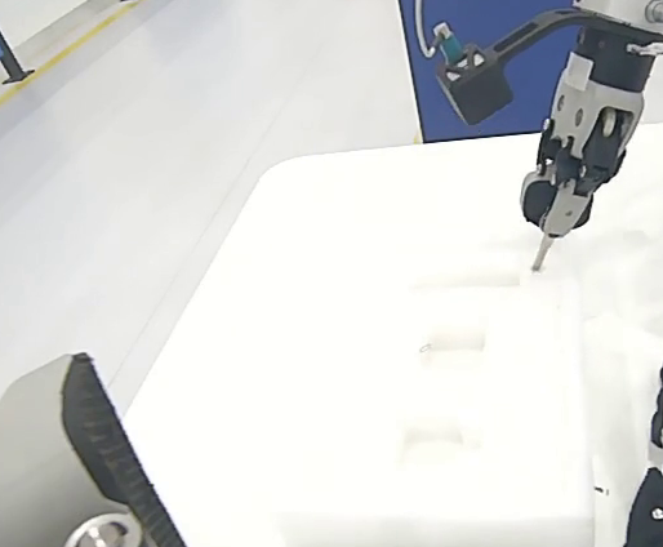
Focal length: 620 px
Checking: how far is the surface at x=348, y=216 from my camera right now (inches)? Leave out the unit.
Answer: 28.2
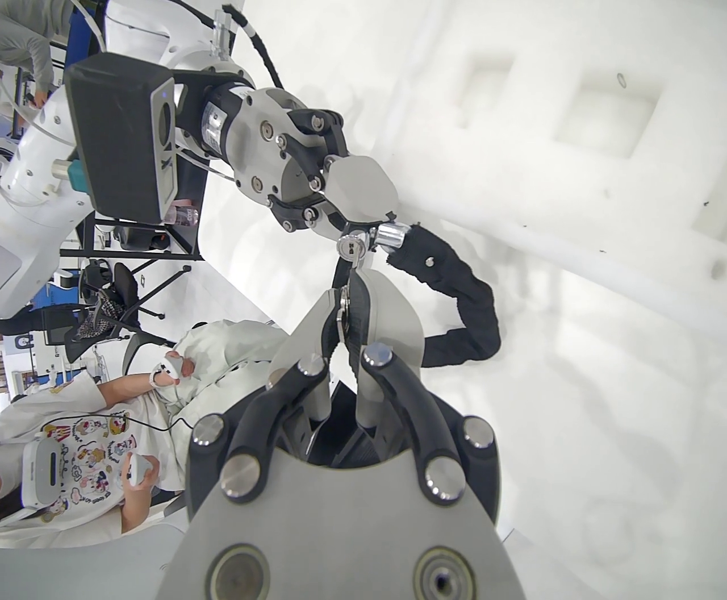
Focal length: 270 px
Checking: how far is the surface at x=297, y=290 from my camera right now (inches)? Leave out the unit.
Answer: 15.5
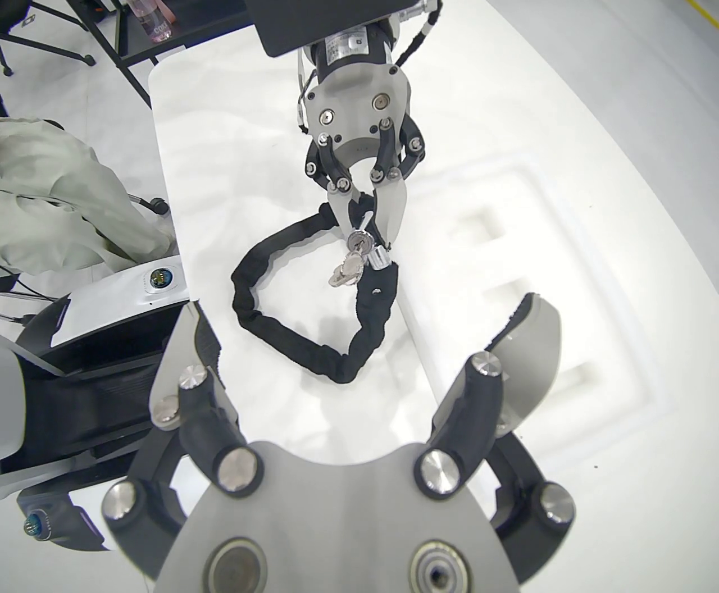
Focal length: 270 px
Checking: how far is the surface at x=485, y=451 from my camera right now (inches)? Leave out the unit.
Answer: 2.6
